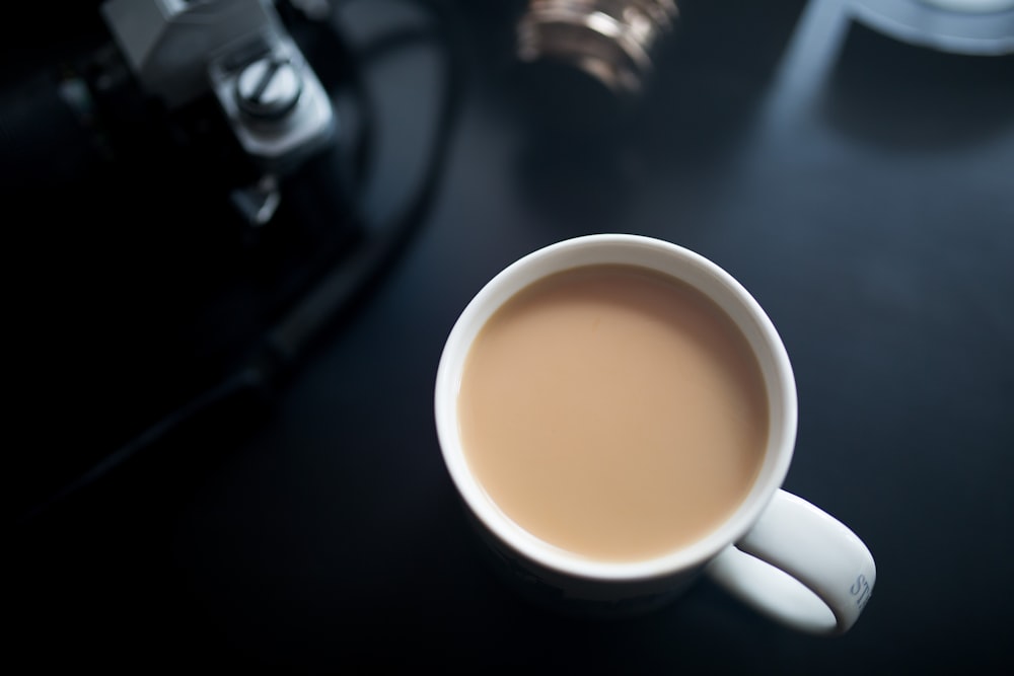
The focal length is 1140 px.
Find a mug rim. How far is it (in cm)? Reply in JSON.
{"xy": [677, 270], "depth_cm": 28.1}
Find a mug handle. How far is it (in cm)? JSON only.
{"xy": [799, 569], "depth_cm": 26.2}
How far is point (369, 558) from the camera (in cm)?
33.8
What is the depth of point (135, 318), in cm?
36.4
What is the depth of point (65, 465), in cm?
34.7
